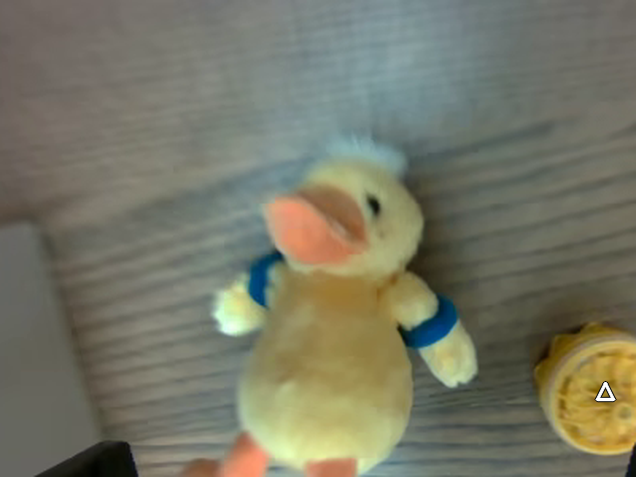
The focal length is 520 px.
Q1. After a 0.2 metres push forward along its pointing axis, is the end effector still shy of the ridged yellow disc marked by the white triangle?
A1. no

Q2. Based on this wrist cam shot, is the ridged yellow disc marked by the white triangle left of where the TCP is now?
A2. no

